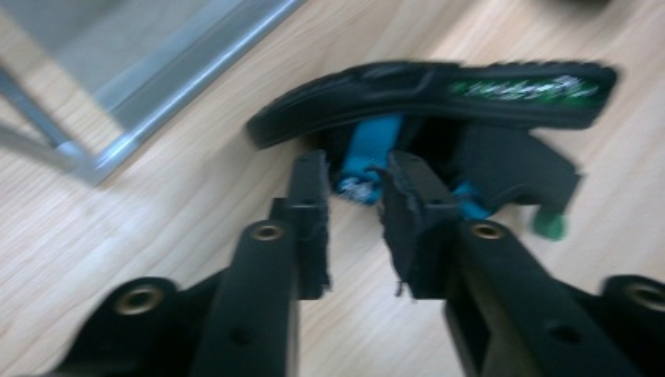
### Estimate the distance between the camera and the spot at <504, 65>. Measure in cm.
15.7 cm.

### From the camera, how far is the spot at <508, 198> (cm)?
16.1 cm.

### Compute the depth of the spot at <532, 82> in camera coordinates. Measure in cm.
15.5 cm.

